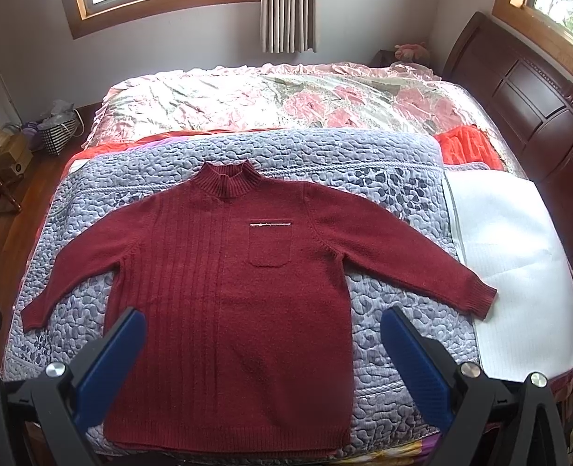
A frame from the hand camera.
**Question:** Depth estimate for the point at (287, 41), please. Reply in plain English.
**Answer:** Roughly 158.4 cm from the viewpoint.

**Question:** Quick one: depth of the point at (275, 54)? Reply in plain English.
**Answer:** Its depth is about 176.8 cm.

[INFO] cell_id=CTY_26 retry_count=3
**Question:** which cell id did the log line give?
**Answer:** The log gives the cell id as CTY_26.

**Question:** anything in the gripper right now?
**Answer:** No, the gripper isn't holding anything; its fingers are open.

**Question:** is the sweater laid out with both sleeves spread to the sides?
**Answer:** Yes, both sleeves are spread out to the sides.

**Question:** How far away does the point at (340, 51) sit from the point where this was shot? Reply in plain English.
**Answer:** The point at (340, 51) sits about 175.4 cm away.

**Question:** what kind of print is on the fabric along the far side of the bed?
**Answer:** It has a pink floral print on a pale background.

**Question:** what is distance of the small chest pocket at (270, 243) to the camera
Reply in plain English.
**Answer:** Roughly 58.8 cm.

